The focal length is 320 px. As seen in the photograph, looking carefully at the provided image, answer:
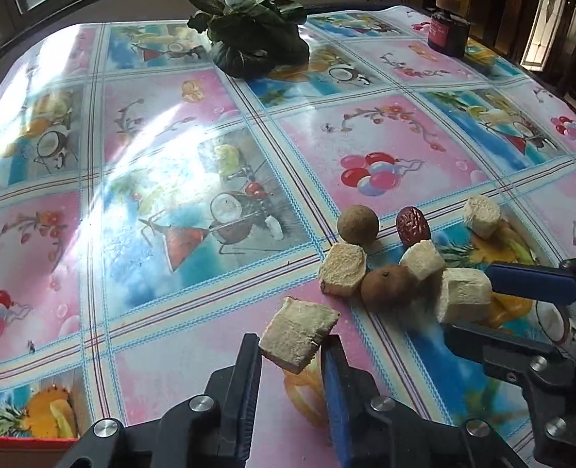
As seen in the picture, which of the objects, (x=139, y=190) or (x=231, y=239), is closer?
(x=231, y=239)

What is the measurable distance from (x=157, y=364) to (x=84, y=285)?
0.079 m

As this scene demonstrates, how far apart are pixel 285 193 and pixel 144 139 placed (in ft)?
0.481

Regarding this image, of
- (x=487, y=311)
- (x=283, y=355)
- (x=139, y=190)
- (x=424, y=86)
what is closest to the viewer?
(x=283, y=355)

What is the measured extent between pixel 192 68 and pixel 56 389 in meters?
0.344

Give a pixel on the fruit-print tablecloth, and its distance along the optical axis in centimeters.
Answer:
(190, 149), 23.7 centimeters

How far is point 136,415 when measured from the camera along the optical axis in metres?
0.127

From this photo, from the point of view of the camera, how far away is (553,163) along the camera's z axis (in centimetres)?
22.3

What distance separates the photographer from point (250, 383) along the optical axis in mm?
84

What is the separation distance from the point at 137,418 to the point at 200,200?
139mm

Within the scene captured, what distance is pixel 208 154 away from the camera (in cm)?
23.1

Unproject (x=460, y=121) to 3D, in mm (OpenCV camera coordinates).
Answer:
(157, -108, 250)

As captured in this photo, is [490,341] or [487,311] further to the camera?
[487,311]

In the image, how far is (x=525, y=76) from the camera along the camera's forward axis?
319 mm

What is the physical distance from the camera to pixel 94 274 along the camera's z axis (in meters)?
0.177

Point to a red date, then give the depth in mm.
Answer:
(412,226), 163 mm

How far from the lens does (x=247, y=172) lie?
0.708 feet

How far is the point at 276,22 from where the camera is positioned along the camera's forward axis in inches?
11.54

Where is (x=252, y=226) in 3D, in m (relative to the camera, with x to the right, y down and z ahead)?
(-0.021, -0.005, 0.188)

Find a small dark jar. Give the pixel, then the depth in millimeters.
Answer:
[447,30], 328 millimeters
